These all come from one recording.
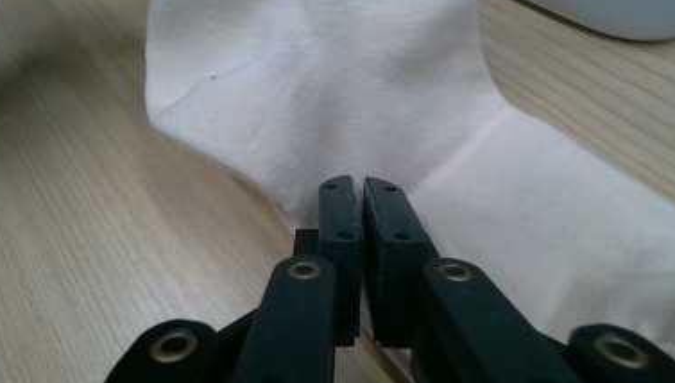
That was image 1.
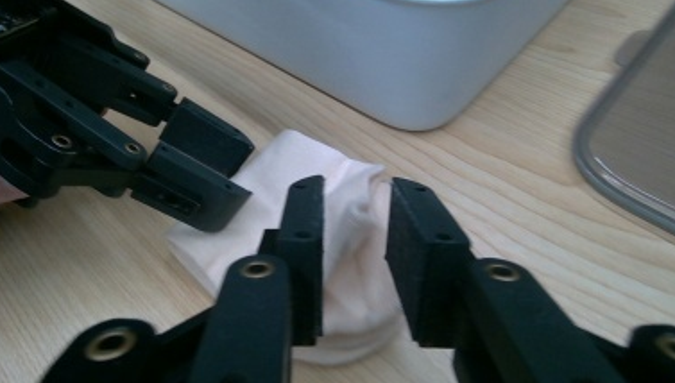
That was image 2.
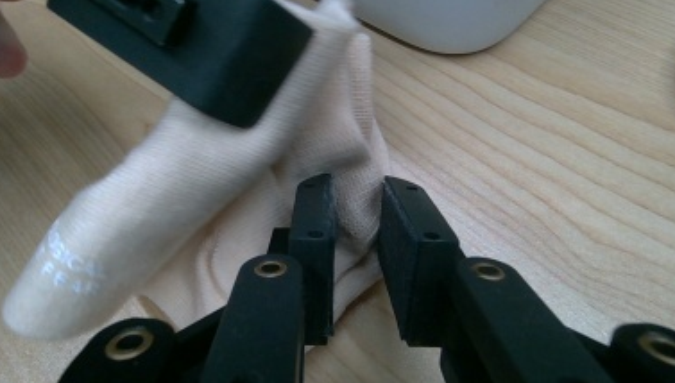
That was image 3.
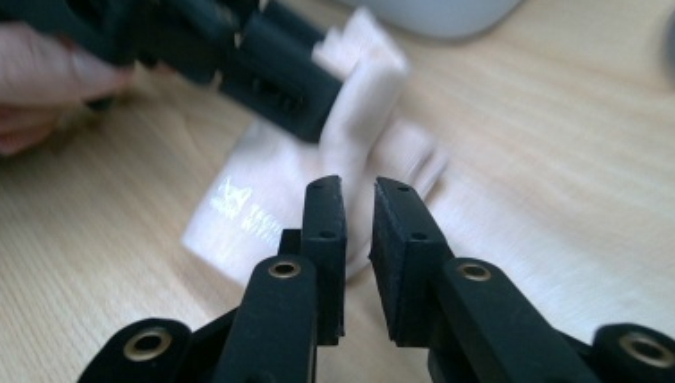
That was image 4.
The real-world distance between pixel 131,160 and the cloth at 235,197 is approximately 7 centimeters.
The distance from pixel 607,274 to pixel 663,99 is 7 centimeters.
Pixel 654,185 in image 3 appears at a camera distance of 12 centimeters.
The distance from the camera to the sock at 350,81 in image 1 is 10 centimeters.
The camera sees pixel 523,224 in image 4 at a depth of 13 centimeters.
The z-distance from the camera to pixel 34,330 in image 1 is 11 centimeters.
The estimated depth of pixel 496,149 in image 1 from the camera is 11 centimeters.
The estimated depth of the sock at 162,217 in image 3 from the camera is 7 centimeters.
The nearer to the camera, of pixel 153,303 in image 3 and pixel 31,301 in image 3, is pixel 31,301 in image 3.
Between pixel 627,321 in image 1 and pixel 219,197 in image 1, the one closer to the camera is pixel 627,321 in image 1.
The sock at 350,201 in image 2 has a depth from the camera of 13 centimeters.
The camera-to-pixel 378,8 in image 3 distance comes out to 15 centimeters.
